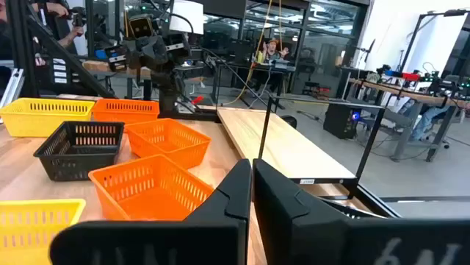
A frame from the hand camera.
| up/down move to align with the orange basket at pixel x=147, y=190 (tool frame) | 167 mm down |
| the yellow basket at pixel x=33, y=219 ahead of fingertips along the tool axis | 112 mm |
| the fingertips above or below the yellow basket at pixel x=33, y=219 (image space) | Above |
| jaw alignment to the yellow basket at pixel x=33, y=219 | 225 mm left, then 122 mm down |
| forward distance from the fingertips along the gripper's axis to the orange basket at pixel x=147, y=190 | 235 mm |
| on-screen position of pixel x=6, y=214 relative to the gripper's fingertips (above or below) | Below |
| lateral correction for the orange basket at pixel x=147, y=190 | Left |
